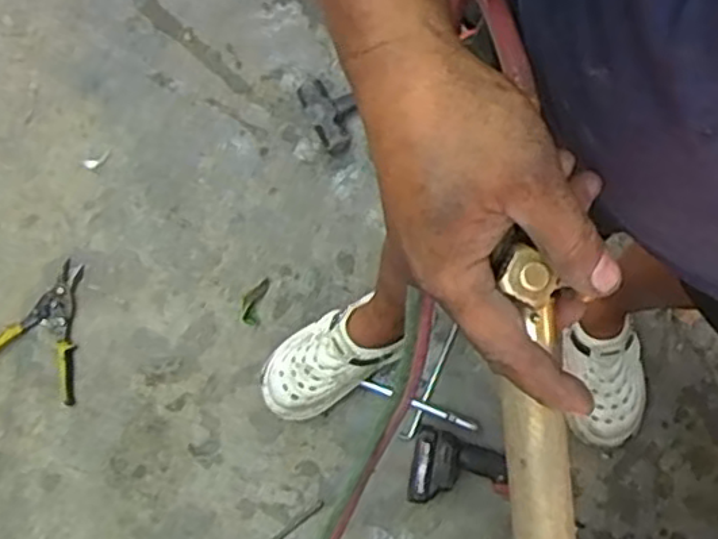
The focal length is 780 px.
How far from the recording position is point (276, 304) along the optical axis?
1.311m

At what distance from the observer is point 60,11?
4.757 feet

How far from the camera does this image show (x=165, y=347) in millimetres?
1313

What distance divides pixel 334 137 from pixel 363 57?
1.017 meters

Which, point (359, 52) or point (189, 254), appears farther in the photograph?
point (189, 254)

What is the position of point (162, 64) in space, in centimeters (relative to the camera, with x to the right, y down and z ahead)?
(-34.9, -36.7, 142.0)

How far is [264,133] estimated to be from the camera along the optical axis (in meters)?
1.385

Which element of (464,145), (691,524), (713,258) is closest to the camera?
(464,145)

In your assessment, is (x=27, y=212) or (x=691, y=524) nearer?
(x=691, y=524)

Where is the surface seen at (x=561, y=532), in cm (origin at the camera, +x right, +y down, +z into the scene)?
(9.2, 12.0, 35.1)

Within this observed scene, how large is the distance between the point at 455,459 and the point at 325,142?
0.570m

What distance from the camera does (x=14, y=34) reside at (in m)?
1.439

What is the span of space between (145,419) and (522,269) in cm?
108.1

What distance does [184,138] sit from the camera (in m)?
1.391

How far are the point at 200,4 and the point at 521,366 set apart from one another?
1283 mm

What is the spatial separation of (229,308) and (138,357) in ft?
0.543

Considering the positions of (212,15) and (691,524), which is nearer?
(691,524)

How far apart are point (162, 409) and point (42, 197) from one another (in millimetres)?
418

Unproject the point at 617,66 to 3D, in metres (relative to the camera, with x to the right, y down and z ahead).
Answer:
(0.098, -0.077, 0.290)

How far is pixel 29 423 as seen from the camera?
4.279 feet

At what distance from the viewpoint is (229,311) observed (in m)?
1.318

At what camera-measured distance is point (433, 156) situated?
311mm

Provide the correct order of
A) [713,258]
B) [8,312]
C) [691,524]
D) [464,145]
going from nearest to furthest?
[464,145]
[713,258]
[691,524]
[8,312]
